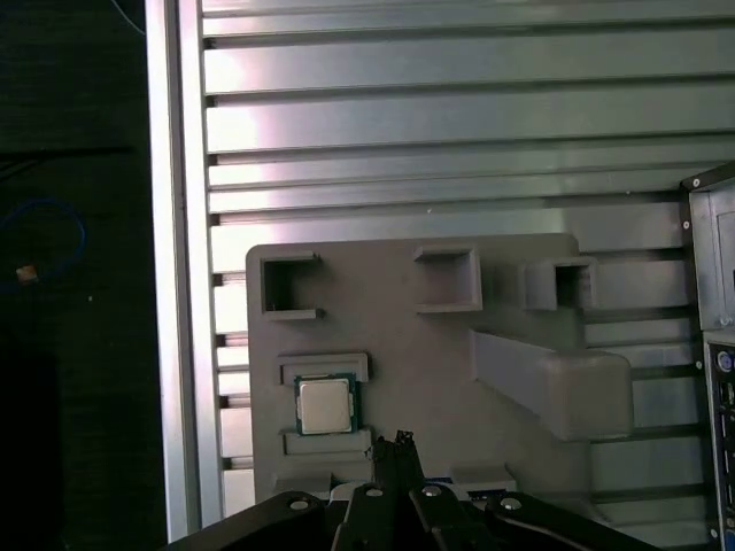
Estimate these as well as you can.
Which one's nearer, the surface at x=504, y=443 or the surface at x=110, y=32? surface at x=504, y=443
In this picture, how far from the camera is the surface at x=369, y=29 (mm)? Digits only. 307
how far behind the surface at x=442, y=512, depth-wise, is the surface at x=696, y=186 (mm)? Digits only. 191
